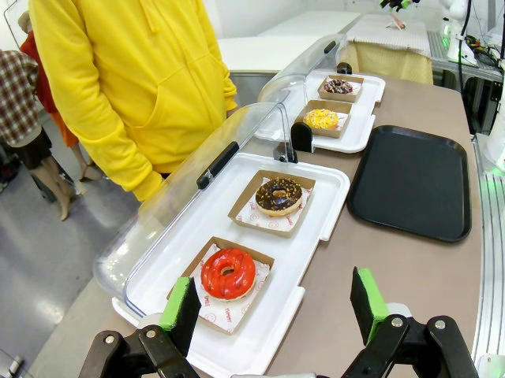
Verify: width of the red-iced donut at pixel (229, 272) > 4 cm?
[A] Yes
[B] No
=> A
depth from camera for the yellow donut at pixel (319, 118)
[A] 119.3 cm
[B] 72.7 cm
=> B
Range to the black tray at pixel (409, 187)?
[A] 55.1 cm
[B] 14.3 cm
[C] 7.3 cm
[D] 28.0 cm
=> A
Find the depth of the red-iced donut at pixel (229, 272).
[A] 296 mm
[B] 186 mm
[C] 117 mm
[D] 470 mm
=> D
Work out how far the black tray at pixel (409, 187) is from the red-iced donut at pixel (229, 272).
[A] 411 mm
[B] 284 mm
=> A
